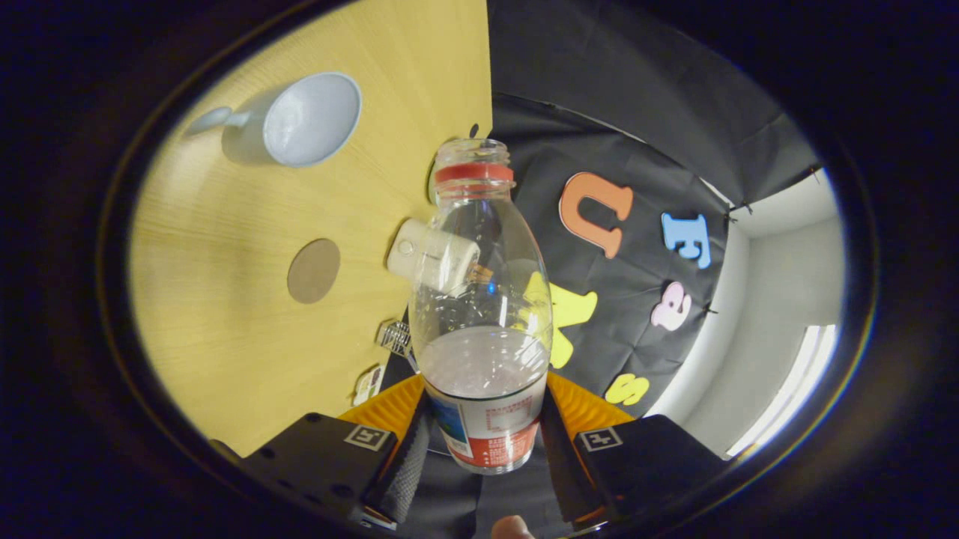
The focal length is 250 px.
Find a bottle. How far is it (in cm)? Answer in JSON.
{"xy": [481, 305], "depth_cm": 8.9}
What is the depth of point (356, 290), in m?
0.42
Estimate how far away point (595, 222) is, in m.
0.85
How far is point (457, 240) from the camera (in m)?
0.09
